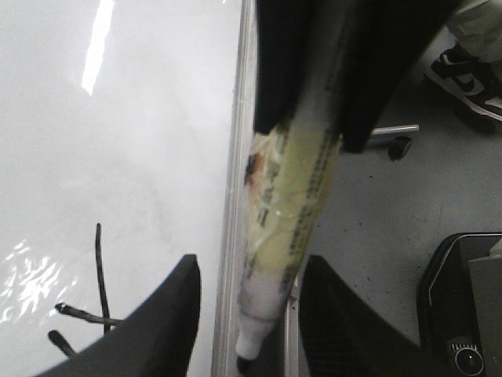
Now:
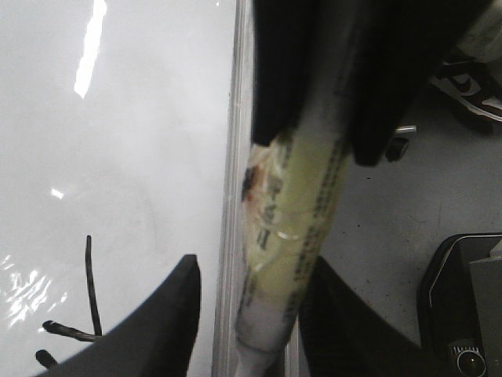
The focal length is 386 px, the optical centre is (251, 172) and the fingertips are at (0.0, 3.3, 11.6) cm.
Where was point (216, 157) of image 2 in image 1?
[220, 151]
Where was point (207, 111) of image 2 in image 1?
[212, 107]
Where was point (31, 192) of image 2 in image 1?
[45, 180]
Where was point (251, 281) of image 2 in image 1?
[251, 256]
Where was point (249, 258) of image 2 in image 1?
[249, 236]
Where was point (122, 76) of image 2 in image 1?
[128, 72]
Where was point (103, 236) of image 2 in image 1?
[112, 223]
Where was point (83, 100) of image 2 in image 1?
[91, 96]
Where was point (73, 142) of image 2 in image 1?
[83, 135]
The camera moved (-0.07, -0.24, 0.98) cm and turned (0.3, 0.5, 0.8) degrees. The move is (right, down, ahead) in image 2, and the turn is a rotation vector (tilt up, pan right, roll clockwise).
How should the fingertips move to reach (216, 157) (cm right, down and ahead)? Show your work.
In image 1: (220, 151)
Lens distortion: small
With the camera's turn undone = (220, 151) rotated by (-0.3, -0.5, -0.8) degrees = (216, 153)
Shift in y = 153 - 157 = -4 px, too small to triangulate
Depth ≈ 26.3 cm
Right of the camera = (x - centre x) · depth / focal length = (216 - 251) · 26.3 / 386 = -2.4 cm
Down from the camera = (y - centre y) · depth / focal length = (157 - 172) · 26.3 / 386 = -1.0 cm
Offset = (right, down, depth) - fingertips = (-2.4, -1.0, 26.3) - (0.0, 3.3, 11.6) = (-2.4, -4.3, 14.7) cm
Would closing now pinch that exact spot? no
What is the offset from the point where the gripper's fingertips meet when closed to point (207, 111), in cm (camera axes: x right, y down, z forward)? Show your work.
In image 1: (212, 107)
Lens distortion: small
With the camera's turn undone = (212, 107) rotated by (-0.3, -0.5, -0.8) degrees = (208, 110)
Shift in x = 208 - 207 = 1 px, too small to triangulate
Depth ≈ 27.0 cm
Right of the camera = (x - centre x) · depth / focal length = (207 - 251) · 27.0 / 386 = -3.1 cm
Down from the camera = (y - centre y) · depth / focal length = (111 - 172) · 27.0 / 386 = -4.3 cm
Offset = (right, down, depth) - fingertips = (-3.1, -4.3, 27.0) - (0.0, 3.3, 11.6) = (-3.1, -7.6, 15.4) cm
Would closing now pinch that exact spot? no
